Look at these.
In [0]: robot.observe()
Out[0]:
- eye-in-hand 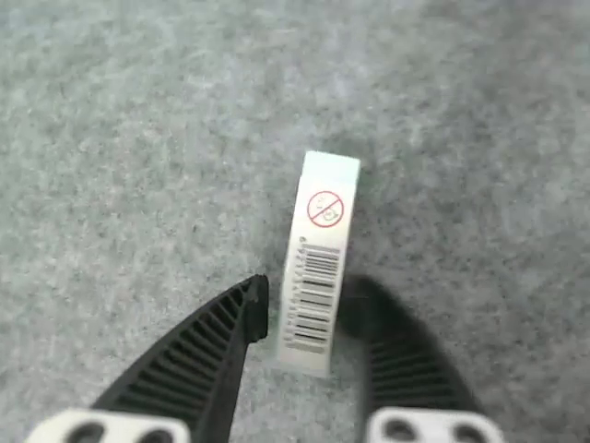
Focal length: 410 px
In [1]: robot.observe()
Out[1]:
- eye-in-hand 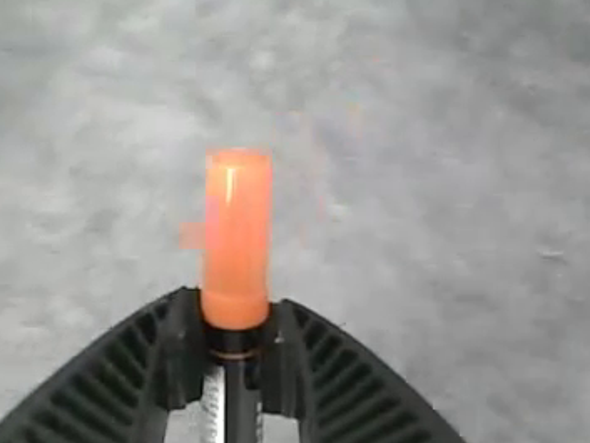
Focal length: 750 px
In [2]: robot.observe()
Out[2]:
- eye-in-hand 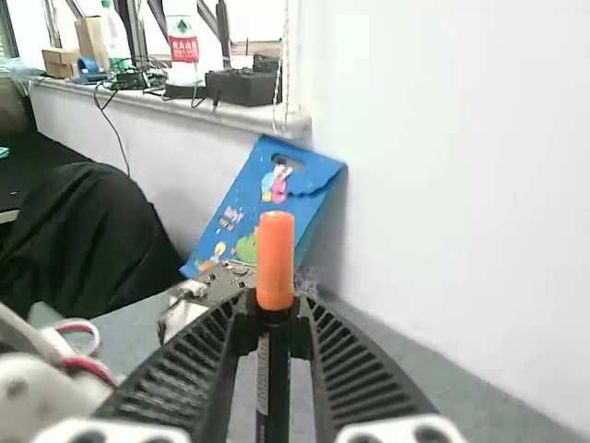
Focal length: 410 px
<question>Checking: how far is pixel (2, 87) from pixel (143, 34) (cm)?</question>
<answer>93.2</answer>
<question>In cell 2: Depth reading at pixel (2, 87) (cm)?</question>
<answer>180.8</answer>
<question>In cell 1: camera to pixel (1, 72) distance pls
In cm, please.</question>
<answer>22.4</answer>
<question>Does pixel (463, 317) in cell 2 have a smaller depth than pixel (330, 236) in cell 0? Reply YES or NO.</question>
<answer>NO.</answer>
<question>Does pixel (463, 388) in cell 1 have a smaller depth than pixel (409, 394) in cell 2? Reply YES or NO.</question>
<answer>NO.</answer>
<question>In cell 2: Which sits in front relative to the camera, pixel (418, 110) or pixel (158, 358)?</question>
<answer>pixel (158, 358)</answer>
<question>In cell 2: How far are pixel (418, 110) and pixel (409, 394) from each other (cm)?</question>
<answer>45.9</answer>
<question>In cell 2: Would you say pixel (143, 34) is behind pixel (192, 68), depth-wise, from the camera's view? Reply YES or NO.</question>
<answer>YES.</answer>
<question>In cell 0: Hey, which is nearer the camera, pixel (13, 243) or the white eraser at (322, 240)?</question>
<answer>white eraser at (322, 240)</answer>
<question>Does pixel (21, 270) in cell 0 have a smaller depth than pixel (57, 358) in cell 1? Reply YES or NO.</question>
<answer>YES.</answer>
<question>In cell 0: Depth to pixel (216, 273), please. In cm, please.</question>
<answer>12.9</answer>
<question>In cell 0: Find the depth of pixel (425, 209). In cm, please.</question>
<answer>12.1</answer>
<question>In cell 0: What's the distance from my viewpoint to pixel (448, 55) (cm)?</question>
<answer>12.4</answer>
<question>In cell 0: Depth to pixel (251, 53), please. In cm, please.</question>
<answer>13.3</answer>
